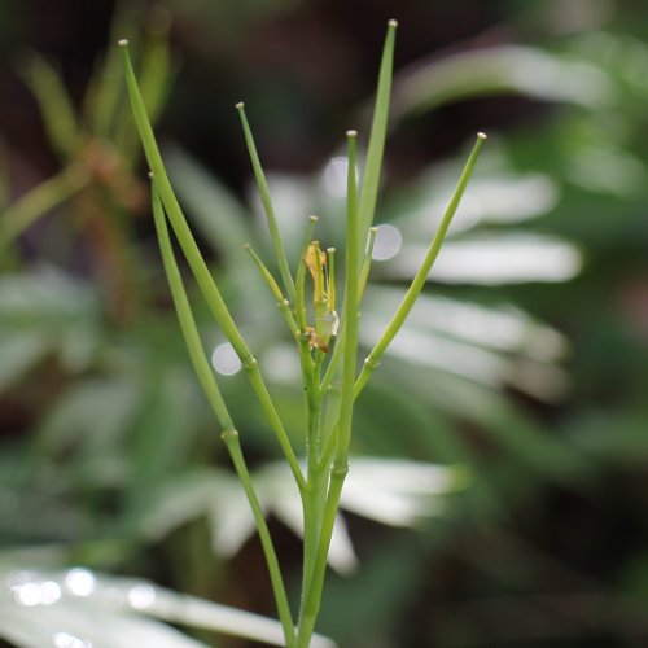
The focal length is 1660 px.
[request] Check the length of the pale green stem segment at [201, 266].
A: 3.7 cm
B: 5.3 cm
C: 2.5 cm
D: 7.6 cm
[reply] B
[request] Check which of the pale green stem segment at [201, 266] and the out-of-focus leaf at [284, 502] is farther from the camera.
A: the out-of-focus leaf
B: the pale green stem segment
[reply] A
